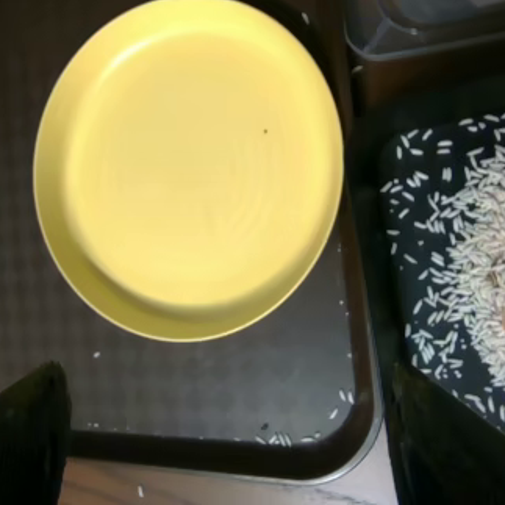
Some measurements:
1. Drag the brown tray at pixel (x=175, y=402) horizontally toward the nearest side edge of the frame. Which of its sides is at the back, right or left?
Right
2. Which side border of the image, left or right, has more space between it and the black tray at pixel (x=447, y=444)?
Left
3. Which way should the gripper drift, left or right, to steer clear of the brown tray at pixel (x=175, y=402)?
Right
